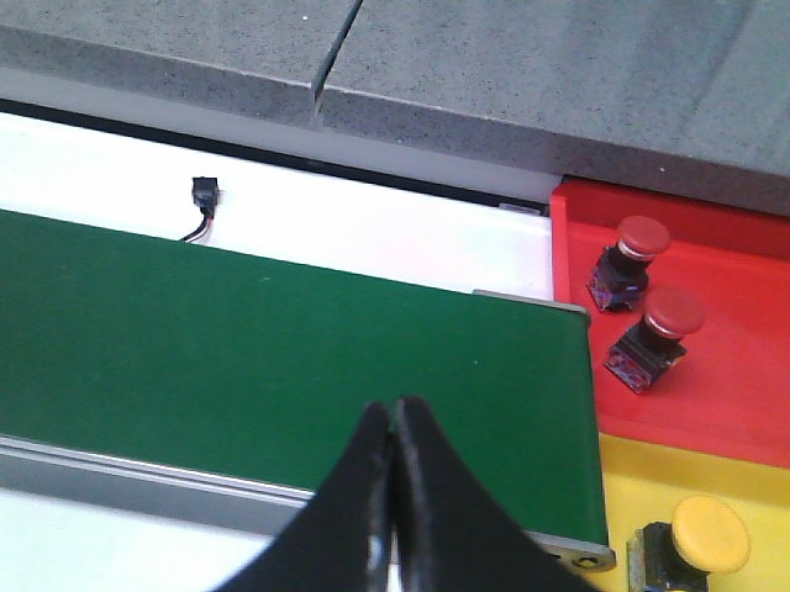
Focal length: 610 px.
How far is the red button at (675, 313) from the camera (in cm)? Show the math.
Real span: about 3.7 cm
Opposite edges: (646, 313), (704, 313)
Span in pixels = 704 - 646 = 58 px
Distance = focal length * real span / span in pixels = 610 * 3.7 / 58 = 38.9 cm
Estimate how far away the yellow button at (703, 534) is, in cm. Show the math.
Real span: about 3.7 cm
Opposite edges: (673, 534), (747, 534)
Span in pixels = 747 - 673 = 74 px
Distance = focal length * real span / span in pixels = 610 * 3.7 / 74 = 30.5 cm
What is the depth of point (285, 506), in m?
0.311
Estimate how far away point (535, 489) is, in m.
0.316
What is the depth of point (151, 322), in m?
0.357
